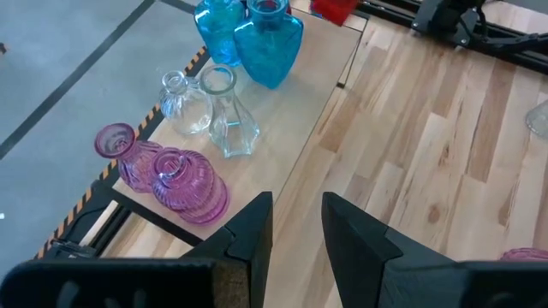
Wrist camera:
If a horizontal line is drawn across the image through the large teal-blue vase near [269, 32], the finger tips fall below it.
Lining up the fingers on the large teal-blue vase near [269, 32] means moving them 2cm to the left and 8cm up.
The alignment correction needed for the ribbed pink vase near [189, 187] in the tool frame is 9cm to the left and 6cm down.
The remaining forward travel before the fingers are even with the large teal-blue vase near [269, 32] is 26cm.
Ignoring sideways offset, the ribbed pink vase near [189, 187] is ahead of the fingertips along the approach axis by 13cm.
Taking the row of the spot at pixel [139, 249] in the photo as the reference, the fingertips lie above it.
